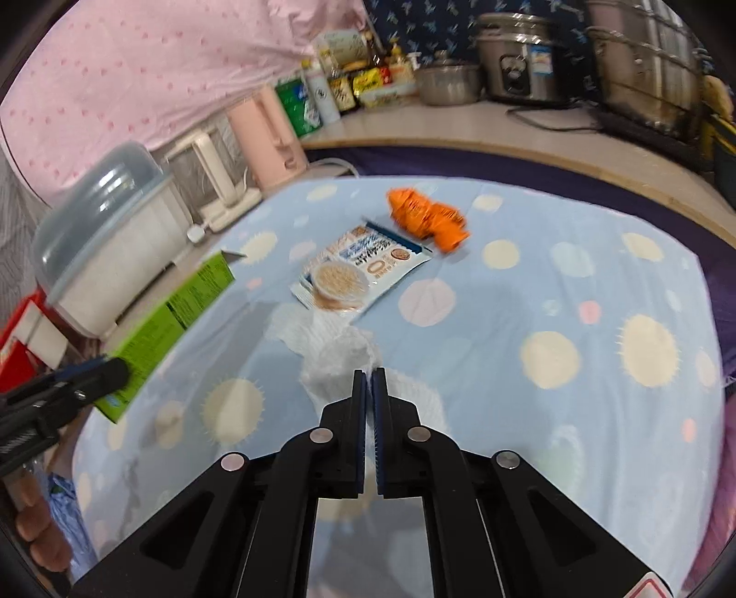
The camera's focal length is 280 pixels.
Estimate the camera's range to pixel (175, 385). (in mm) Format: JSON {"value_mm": 238}
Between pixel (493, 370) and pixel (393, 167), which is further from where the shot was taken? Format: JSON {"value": "pixel (393, 167)"}
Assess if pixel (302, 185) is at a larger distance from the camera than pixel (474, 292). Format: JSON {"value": true}
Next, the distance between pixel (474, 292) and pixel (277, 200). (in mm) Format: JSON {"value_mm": 389}
